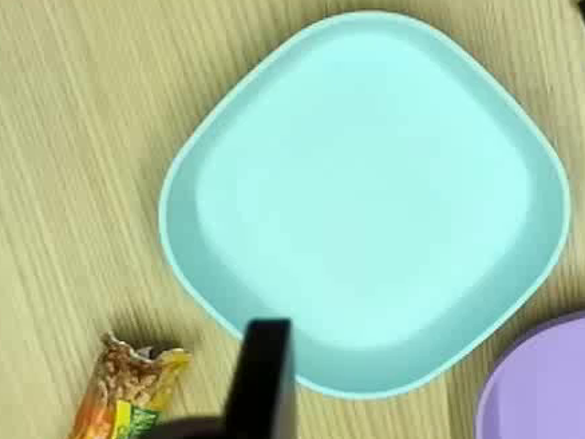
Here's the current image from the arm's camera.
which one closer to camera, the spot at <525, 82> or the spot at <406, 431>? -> the spot at <525, 82>
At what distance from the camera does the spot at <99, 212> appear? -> roughly 51.9 cm
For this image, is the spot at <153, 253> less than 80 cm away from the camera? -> yes
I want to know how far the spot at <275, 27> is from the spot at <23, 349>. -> roughly 22.5 cm
